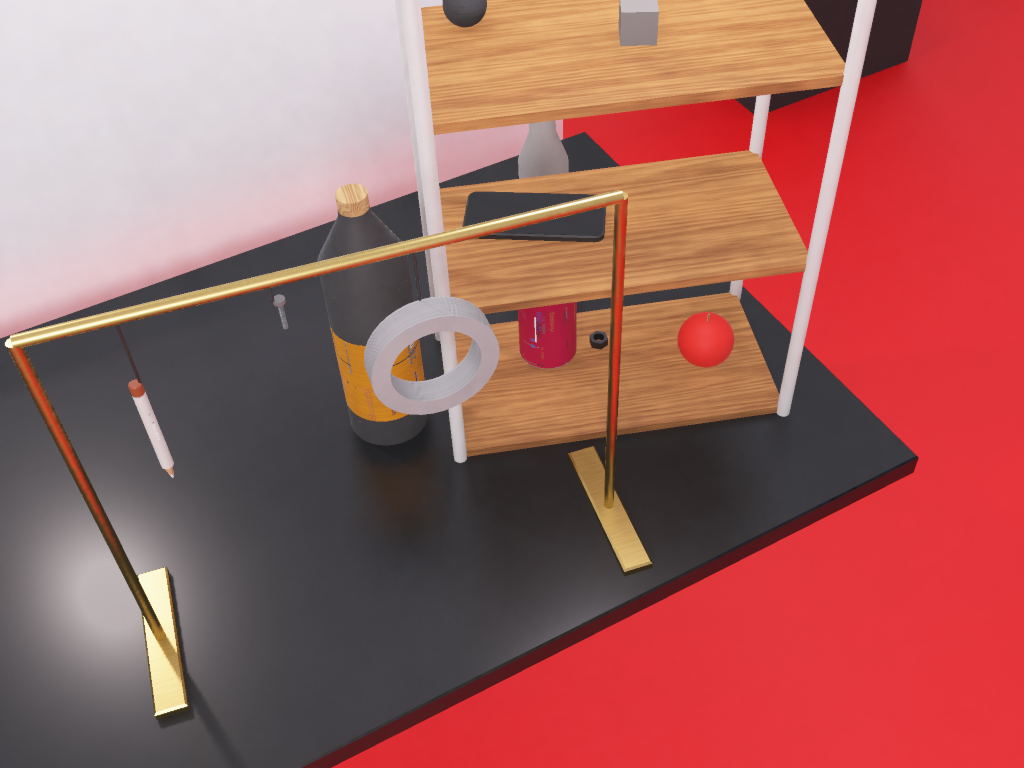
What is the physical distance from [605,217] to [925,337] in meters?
1.335

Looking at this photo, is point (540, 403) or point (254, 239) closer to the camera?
point (540, 403)

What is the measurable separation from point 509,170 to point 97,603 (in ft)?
2.611

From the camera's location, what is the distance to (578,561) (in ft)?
3.770

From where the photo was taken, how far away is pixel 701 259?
3.684 feet

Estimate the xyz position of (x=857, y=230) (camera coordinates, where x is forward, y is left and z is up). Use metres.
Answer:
(2.508, -0.753, 0.335)

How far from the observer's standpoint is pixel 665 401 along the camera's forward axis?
1277mm

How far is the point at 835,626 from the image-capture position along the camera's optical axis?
72.78 inches

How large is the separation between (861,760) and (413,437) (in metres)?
0.905

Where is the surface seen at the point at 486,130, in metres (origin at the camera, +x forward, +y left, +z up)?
(1.666, 0.037, 0.367)

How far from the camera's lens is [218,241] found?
1.565m

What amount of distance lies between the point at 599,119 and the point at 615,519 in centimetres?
184.0

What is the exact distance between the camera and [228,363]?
135.6 centimetres

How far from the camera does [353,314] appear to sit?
111.7 cm

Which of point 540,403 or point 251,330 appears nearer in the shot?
point 540,403

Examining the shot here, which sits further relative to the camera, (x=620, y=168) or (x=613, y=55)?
(x=620, y=168)

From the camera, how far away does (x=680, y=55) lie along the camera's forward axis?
0.990 metres
